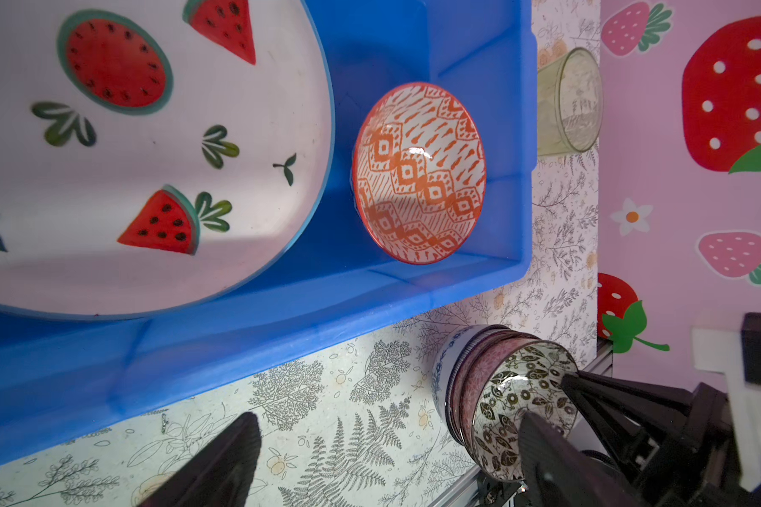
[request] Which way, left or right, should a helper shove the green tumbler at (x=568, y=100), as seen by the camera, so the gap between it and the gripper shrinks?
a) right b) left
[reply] b
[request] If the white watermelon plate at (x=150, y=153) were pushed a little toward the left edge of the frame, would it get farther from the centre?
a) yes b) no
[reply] a
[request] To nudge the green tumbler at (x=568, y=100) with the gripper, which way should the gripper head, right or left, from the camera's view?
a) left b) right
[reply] b
